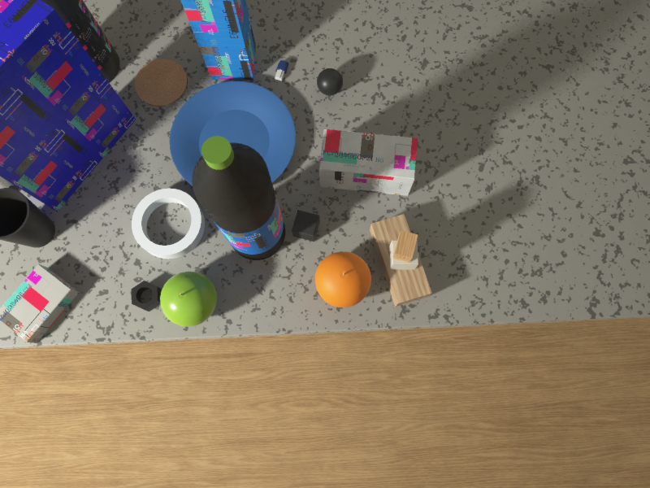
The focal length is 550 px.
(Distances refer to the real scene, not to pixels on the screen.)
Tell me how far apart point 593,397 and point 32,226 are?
140.9cm

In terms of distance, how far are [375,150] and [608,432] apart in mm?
1139

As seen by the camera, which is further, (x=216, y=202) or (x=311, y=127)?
(x=311, y=127)

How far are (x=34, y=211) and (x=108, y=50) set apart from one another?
0.29 metres

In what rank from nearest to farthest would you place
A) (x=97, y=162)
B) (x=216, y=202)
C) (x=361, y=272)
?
(x=216, y=202)
(x=361, y=272)
(x=97, y=162)

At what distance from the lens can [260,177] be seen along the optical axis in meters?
0.61

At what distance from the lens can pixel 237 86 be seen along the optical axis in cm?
89.1

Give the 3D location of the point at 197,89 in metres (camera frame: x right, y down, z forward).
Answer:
(-0.212, -0.258, 0.911)

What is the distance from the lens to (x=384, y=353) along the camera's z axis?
4.955 ft

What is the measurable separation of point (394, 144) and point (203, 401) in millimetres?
991

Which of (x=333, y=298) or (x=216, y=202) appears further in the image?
(x=333, y=298)

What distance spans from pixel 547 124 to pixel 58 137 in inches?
29.35

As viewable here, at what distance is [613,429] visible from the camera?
4.771 feet

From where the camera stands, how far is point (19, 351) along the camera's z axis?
59.95 inches

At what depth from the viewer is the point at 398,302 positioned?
783 millimetres

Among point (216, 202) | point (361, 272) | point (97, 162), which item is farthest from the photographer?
point (97, 162)

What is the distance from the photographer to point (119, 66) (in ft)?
3.03

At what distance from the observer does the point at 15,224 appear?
0.83 metres

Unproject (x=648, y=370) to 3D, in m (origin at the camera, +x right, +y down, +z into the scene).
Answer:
(0.884, 0.345, 1.491)

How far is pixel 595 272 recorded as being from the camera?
2.712ft

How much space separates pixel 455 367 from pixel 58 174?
1.11 metres

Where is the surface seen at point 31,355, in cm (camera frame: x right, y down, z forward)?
(-81.8, 30.9, 152.0)
